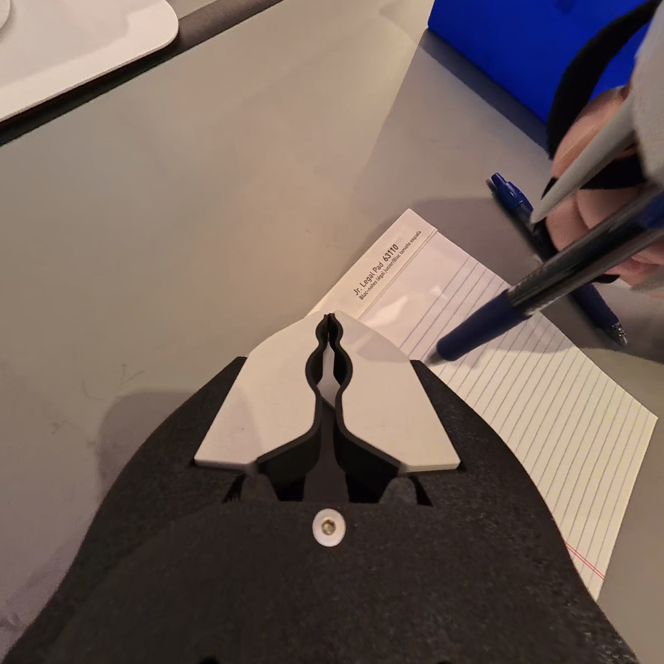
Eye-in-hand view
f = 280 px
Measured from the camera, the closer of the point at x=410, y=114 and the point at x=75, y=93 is the point at x=75, y=93.
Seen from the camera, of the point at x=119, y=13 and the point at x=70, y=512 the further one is the point at x=119, y=13.
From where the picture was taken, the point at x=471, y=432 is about 0.072 m away.
